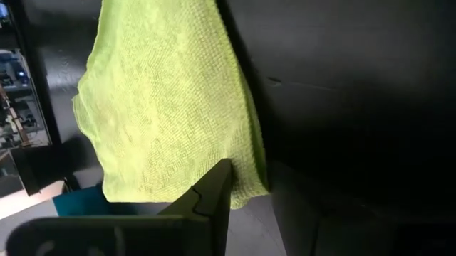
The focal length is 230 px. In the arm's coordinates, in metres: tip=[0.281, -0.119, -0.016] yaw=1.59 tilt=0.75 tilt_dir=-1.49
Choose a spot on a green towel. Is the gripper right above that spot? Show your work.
Green towel: at (164, 107)
Where the gripper would land: (251, 170)
Error right in the picture ≈ -0.065 m
Error up in the picture ≈ 0.019 m
Picture right, in the arm's axes = (cos(yaw), sin(yaw)) = (cos(1.59), sin(1.59)) = (-0.019, 1.000)
Picture up, in the arm's axes = (-sin(yaw), cos(yaw)) = (-1.000, -0.019)
Move = error right · picture right + error up · picture up = -0.065 · (-0.019, 1.000) + 0.019 · (-1.000, -0.019) = (-0.018, -0.065) m
New position = tip + move = (0.281, -0.119) + (-0.018, -0.065) = (0.263, -0.184) m
Length of the move = √((-0.018)² + (-0.065)²) = 0.067 m
Lined up (within 0.02 m)? 0.067 ≥ 0.02, so no
